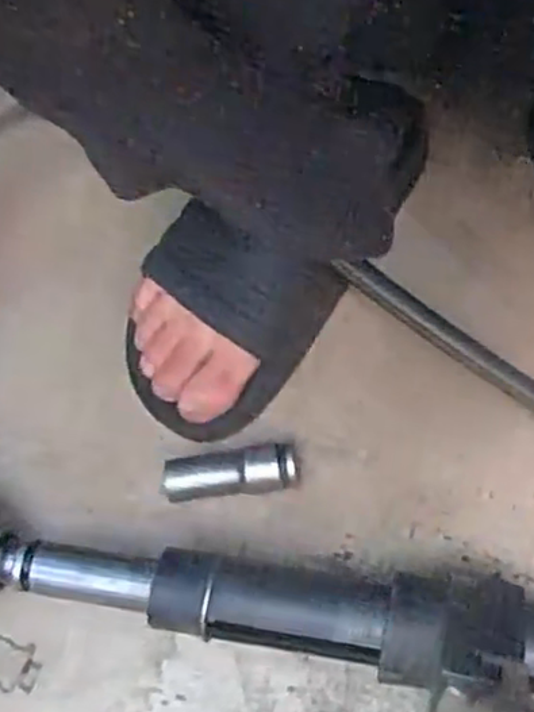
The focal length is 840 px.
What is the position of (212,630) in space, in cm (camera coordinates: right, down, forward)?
(-2.8, 14.6, 43.6)

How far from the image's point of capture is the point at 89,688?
18.86 inches

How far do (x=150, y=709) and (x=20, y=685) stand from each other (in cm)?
7.5

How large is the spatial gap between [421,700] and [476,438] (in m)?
0.16

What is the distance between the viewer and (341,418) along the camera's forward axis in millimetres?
530

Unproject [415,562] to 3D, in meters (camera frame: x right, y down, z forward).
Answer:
(0.089, 0.124, 0.483)

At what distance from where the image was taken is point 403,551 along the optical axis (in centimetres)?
48.6

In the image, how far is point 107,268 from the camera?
60.7 cm

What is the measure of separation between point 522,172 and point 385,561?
0.28m

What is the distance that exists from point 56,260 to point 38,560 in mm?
221

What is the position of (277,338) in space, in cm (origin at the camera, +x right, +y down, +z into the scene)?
(0.8, -0.8, 51.4)

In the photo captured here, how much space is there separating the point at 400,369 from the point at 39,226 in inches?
10.28

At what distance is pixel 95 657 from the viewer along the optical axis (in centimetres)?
48.6

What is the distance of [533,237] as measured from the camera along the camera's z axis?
22.26 inches

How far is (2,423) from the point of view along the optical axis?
54.7 centimetres

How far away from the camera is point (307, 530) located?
0.50 meters

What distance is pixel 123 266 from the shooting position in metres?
0.61
